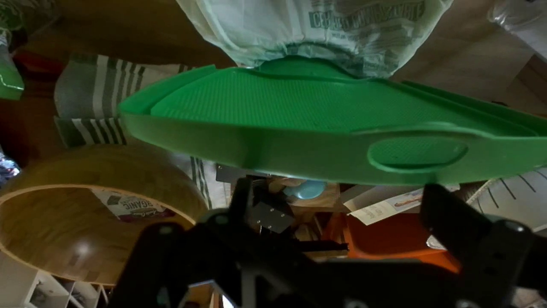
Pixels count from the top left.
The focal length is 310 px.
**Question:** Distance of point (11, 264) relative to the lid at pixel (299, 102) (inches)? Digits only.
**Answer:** 115.7

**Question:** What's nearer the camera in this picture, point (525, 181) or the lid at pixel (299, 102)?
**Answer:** lid at pixel (299, 102)

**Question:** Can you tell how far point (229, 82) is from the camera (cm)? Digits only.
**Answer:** 27.1

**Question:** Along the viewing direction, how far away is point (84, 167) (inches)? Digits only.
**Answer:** 13.7

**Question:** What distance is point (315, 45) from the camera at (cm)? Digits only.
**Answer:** 31.1

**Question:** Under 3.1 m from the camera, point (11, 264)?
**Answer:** yes

